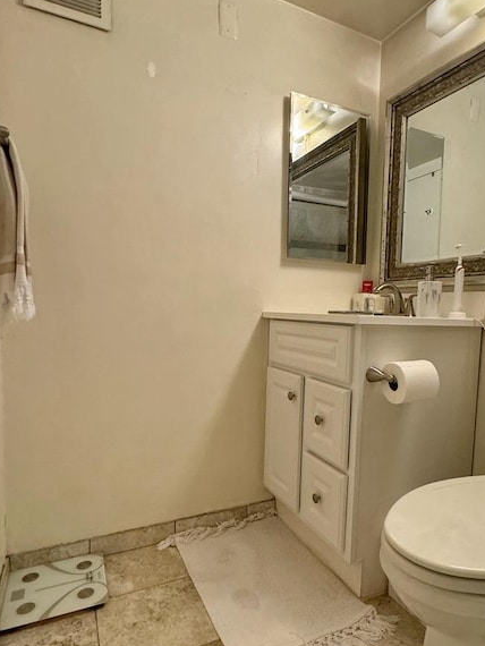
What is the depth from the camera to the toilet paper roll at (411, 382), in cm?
104.6
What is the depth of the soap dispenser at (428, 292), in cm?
139.1
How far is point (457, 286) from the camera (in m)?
1.359
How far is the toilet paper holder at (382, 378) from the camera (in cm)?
108.9
